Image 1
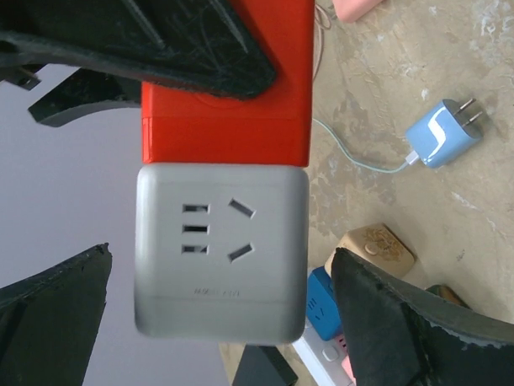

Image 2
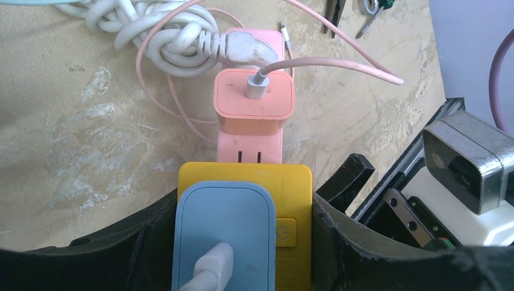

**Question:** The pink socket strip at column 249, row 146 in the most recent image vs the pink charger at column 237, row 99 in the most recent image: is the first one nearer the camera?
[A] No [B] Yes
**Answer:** A

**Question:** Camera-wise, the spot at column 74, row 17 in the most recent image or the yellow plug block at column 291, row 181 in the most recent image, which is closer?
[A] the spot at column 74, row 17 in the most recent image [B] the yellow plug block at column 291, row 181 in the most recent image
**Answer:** B

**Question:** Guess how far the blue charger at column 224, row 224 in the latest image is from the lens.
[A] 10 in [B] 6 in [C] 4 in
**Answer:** C

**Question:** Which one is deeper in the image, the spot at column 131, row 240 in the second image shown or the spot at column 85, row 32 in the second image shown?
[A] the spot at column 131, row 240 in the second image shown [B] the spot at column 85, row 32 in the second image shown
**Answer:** B

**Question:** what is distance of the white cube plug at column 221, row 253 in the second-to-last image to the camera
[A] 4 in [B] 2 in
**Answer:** A

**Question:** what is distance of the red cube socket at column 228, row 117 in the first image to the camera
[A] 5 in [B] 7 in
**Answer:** A

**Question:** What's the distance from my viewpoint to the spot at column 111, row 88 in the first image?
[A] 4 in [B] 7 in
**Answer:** B

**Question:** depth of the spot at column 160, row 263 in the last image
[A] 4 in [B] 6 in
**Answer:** A

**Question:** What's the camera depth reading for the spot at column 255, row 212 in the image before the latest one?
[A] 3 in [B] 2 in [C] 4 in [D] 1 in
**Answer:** C

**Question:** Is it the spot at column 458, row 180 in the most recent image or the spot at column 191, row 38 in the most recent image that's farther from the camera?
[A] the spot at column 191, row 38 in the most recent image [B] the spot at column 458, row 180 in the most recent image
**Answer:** A

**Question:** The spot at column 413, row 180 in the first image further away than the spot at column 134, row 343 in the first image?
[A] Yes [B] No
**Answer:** B

